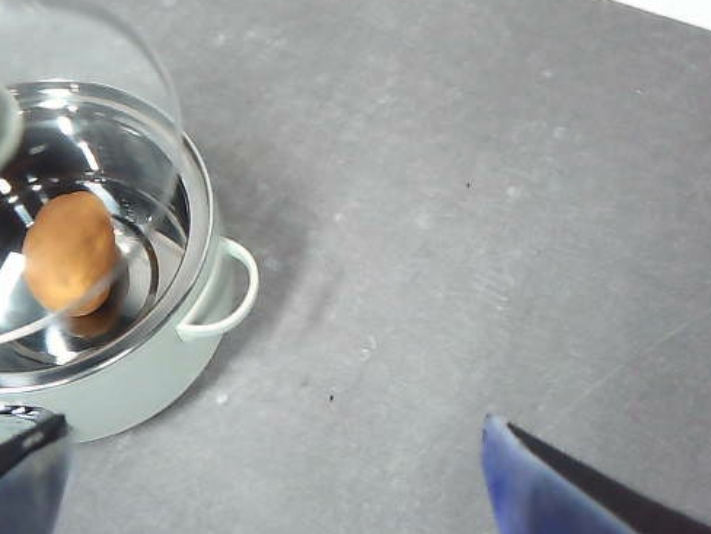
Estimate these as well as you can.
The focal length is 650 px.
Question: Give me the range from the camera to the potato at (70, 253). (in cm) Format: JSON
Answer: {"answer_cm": 44.9}

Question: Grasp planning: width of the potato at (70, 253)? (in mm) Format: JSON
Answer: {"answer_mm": 64}

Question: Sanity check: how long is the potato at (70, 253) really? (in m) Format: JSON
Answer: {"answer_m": 0.090}

